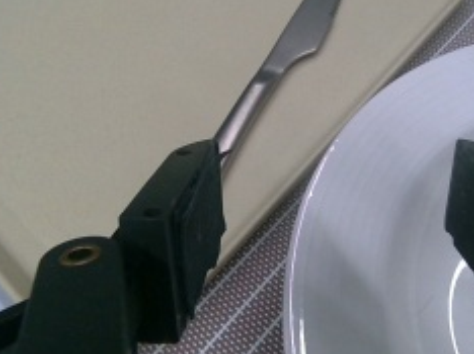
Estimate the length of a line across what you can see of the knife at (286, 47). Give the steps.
Actual size ≈ 1.7 cm
Edge pixels: (275, 40), (303, 58)
Size in pixels = √((303 − 275)² + (58 − 40)²) = 33 px
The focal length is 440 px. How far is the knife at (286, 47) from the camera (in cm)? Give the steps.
Distance from the camera = focal length × actual size / size in pixels = 440 × 1.7 / 33 = 22.7 cm
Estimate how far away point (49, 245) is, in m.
0.176
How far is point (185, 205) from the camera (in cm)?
7.7
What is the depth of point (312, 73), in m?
0.214
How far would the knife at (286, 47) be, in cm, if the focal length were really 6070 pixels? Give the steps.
Distance from the camera = focal length × actual size / size in pixels = 6070 × 1.7 / 33 = 312.7 cm
